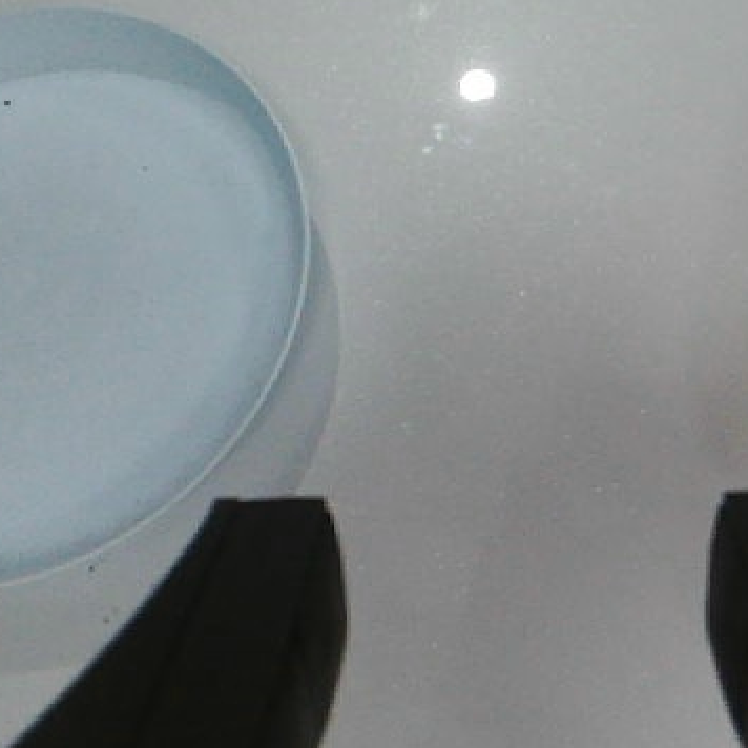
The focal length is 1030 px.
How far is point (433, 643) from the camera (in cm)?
28.4
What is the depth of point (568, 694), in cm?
27.8
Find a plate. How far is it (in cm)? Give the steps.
Location: (74, 232)
Edges: (72, 9), (72, 559)
Apparent size = 559 - 9 = 550 px
Actual size: about 17.6 cm
Depth = focal length * actual size / apparent size = 1030 * 17.6 / 550 = 33.0 cm
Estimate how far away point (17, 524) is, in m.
0.30
